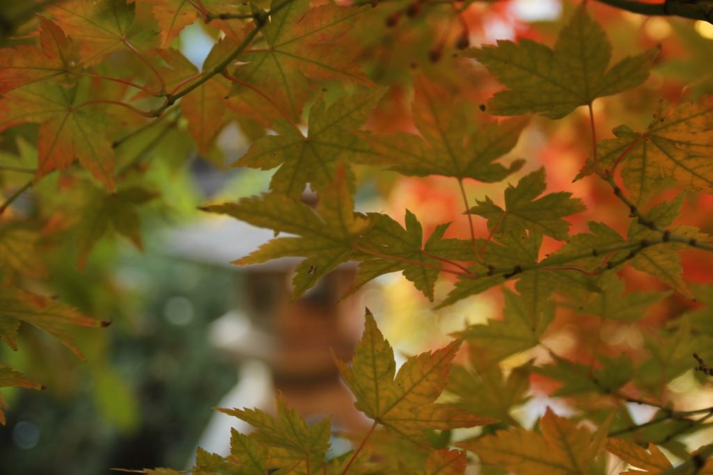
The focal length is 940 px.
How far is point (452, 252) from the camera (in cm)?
35.8
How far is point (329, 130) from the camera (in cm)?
37.8
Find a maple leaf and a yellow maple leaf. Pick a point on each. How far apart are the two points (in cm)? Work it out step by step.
Maple leaf: pixel (560, 70), depth ~ 35.3 cm
Yellow maple leaf: pixel (404, 387), depth ~ 34.7 cm
Difference in the image plane ~ 13.2 cm
Depth difference = 35.3 - 34.7 = 0.6 cm
Distance = sqrt(difference in the image plane**2 + depth difference**2) = sqrt(13.2**2 + 0.6**2) = 13.2 cm
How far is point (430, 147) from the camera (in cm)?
35.4
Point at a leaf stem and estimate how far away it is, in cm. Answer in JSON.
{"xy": [411, 261], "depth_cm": 34.1}
